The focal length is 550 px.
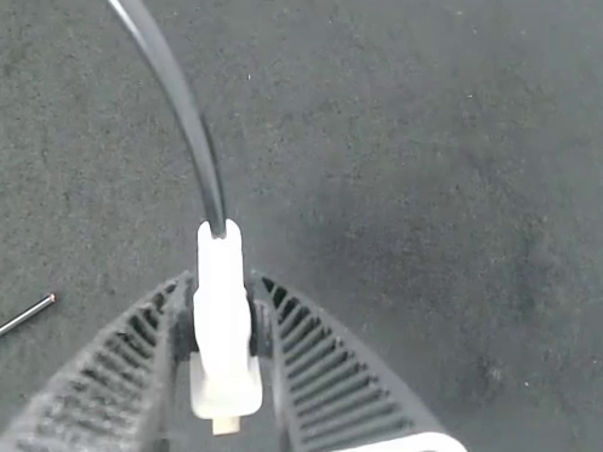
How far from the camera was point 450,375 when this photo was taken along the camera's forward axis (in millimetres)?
215

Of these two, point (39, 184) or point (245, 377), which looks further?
point (39, 184)

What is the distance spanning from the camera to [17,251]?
198 millimetres

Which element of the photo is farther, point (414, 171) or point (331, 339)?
point (414, 171)

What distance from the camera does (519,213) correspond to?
23.6 cm

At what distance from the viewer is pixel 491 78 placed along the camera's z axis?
24.9 cm

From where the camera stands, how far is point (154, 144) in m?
0.216

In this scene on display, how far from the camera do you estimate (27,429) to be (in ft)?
0.276

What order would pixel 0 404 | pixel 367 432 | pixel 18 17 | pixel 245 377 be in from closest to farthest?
pixel 367 432 < pixel 245 377 < pixel 0 404 < pixel 18 17

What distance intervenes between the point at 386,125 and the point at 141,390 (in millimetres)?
171

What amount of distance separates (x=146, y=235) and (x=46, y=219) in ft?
0.121

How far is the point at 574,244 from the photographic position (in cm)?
23.7

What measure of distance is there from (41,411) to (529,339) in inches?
7.51

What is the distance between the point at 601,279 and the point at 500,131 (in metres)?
0.075

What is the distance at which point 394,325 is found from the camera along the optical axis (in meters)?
0.215

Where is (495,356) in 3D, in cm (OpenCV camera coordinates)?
(7.6, 5.2, 21.9)

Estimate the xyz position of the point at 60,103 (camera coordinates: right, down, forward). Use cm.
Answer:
(-9.6, -4.9, 21.4)

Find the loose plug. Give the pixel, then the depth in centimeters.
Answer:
(222,359), 12.0 centimeters
